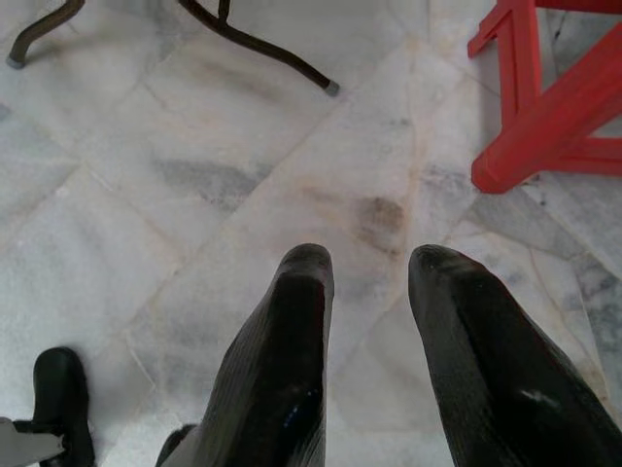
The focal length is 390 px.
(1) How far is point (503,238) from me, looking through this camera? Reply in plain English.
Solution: The distance from the camera to point (503,238) is 72.7 centimeters.
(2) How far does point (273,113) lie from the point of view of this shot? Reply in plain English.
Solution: Along the camera's viewing axis, point (273,113) is 76.6 centimeters out.
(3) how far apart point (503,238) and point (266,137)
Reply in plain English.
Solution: The 3D distance between point (503,238) and point (266,137) comes to 48.3 centimeters.
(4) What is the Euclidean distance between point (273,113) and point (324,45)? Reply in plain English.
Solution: As the crow flies, point (273,113) to point (324,45) is 19.0 centimeters.
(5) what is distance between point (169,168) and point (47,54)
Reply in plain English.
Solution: In the real scene, point (169,168) and point (47,54) are separated by 36.7 centimeters, point to point.
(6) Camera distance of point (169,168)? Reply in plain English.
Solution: The photo places point (169,168) at a depth of 73.0 centimeters.
